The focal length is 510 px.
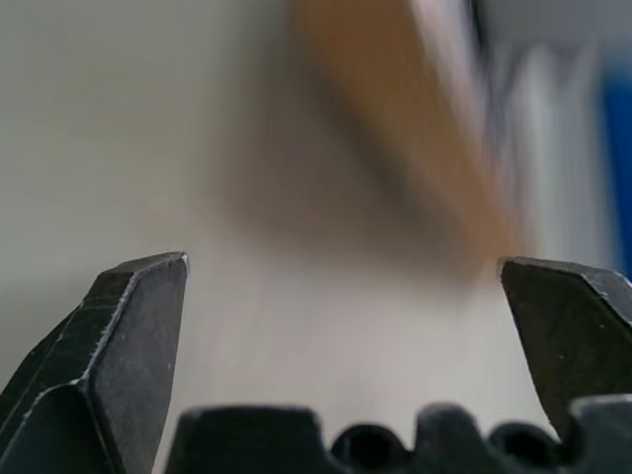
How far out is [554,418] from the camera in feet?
0.271

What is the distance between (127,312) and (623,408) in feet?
0.204

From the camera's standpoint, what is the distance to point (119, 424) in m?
0.064

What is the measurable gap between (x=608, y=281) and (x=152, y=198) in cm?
8.9

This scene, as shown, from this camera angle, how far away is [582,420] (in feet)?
0.177

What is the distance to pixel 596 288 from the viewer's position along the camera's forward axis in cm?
7.3

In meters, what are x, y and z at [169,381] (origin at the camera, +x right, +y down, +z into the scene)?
(-0.025, 0.025, 0.087)

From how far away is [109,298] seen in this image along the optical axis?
7.2 cm

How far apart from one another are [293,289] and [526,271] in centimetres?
7.0

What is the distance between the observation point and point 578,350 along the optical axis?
0.075 meters

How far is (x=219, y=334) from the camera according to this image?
12.2cm

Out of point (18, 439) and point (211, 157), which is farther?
point (211, 157)

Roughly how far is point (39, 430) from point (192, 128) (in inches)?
3.39

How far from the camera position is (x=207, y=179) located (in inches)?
5.05

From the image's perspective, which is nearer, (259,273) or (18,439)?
(18,439)

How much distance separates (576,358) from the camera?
2.98 inches

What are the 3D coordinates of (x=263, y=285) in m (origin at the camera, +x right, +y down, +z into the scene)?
(-0.014, 0.013, 0.138)

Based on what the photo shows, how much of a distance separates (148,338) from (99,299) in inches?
0.40

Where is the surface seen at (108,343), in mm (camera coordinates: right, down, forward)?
(-27, 14, 65)

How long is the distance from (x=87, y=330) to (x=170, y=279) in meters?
0.025
